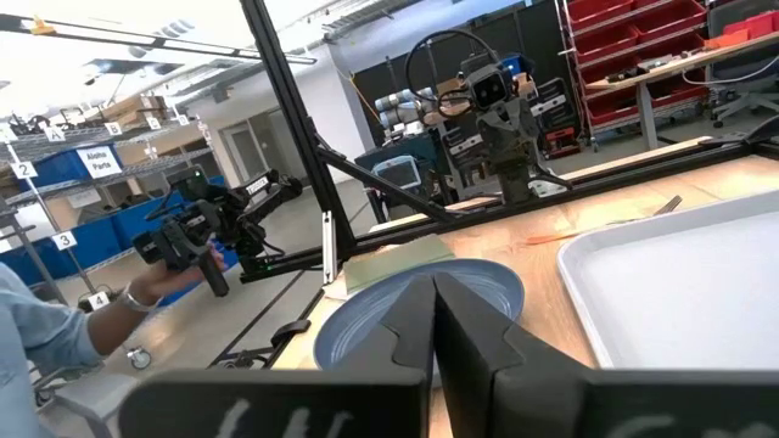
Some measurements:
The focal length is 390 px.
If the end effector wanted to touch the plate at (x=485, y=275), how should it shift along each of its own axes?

Right: 0.10 m, then down: 0.17 m, then forward: 0.32 m.

